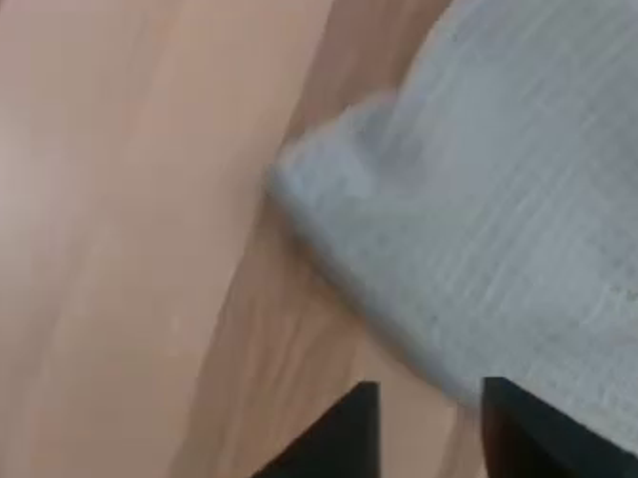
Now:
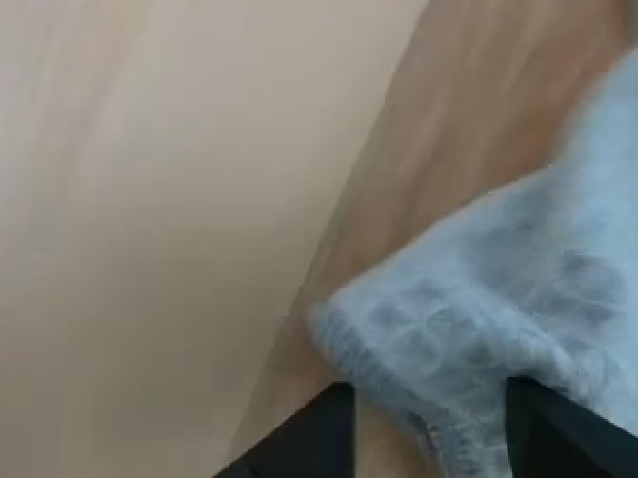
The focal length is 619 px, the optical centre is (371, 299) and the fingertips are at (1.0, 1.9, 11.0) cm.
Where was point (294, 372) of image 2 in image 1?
[263, 227]
